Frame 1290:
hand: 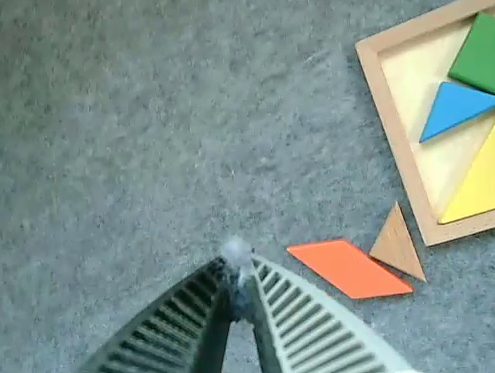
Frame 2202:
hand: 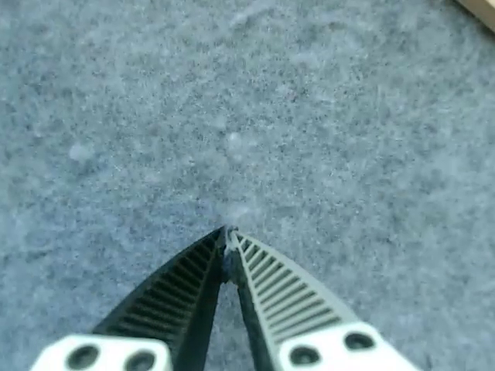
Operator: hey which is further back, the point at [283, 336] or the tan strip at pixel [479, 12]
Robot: The tan strip at pixel [479, 12].
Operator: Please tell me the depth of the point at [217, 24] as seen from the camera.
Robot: 5.5 inches.
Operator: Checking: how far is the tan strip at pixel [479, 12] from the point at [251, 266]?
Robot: 4.8 inches.
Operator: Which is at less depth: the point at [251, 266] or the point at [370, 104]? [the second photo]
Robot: The point at [251, 266].
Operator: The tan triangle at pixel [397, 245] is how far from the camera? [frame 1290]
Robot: 9.8 inches.
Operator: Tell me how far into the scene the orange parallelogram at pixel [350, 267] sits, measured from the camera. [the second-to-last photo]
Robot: 10.2 inches.
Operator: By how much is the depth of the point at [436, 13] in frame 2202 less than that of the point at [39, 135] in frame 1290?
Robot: 7.8 inches.
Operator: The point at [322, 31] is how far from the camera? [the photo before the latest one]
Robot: 10.4 inches.
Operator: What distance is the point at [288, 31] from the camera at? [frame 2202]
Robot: 5.4 inches.
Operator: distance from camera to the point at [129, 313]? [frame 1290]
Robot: 12.5 inches.
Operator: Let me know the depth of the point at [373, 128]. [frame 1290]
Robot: 10.2 inches.
